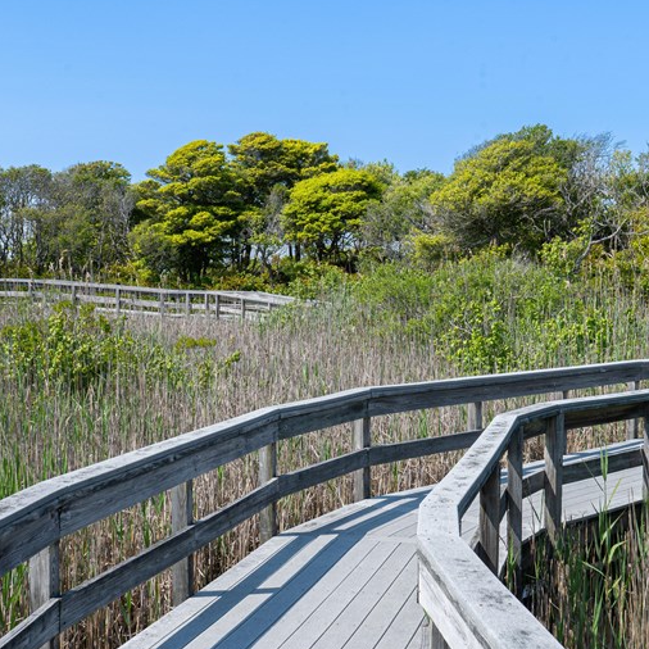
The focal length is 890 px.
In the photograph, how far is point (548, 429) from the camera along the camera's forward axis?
4182 mm

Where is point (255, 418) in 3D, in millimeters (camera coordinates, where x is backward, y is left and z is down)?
(-4076, 314, 431)

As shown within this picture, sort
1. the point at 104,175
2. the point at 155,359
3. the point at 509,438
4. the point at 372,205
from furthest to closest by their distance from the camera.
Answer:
the point at 104,175, the point at 372,205, the point at 155,359, the point at 509,438

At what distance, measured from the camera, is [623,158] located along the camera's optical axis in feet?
74.9

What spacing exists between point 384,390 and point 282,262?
96.9 feet

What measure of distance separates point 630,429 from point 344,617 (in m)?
3.85

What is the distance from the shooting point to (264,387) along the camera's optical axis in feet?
23.6

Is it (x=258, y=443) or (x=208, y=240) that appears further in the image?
(x=208, y=240)

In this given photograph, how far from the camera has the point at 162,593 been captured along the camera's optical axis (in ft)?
13.4

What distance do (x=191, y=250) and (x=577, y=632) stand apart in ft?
108

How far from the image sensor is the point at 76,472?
2.92 m

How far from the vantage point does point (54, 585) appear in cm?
274

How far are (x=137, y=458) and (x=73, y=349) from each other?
5.43 meters

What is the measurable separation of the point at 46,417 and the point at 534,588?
118 inches

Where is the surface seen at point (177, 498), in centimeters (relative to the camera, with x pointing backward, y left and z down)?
(-356, 59, 69)

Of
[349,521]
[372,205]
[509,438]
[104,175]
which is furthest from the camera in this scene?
[104,175]

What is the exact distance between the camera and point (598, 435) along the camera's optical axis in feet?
22.2

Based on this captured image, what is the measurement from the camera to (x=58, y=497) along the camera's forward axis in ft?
8.70

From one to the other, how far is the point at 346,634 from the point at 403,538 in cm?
121

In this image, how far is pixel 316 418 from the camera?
15.3 ft

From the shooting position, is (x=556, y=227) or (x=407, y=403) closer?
(x=407, y=403)

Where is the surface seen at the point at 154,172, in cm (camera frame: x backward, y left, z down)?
(-3677, 697, -624)

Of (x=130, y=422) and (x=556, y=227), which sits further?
(x=556, y=227)
